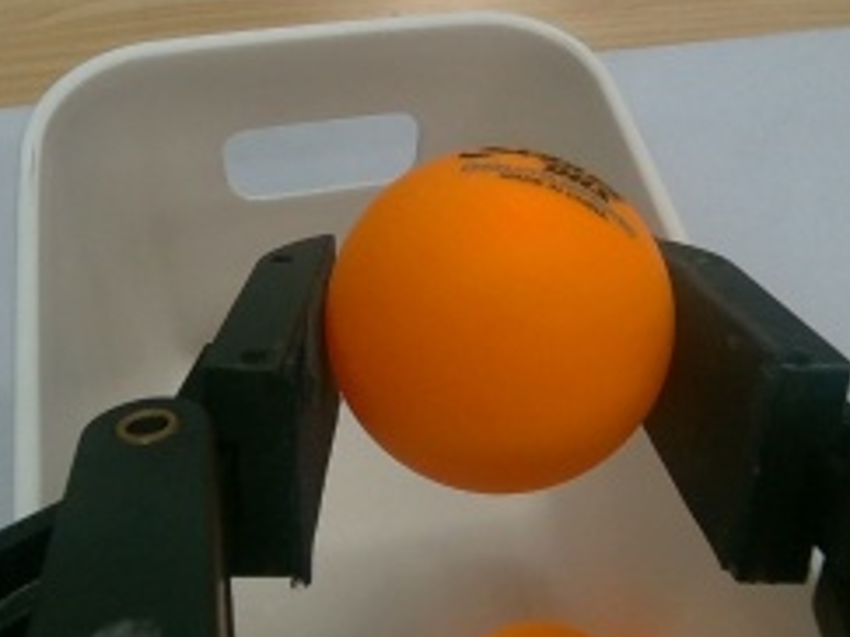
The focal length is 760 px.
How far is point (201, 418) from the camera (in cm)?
7.3
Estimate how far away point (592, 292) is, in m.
0.082
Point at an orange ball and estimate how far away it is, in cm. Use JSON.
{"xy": [498, 292], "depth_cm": 8.1}
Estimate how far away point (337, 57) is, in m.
0.140
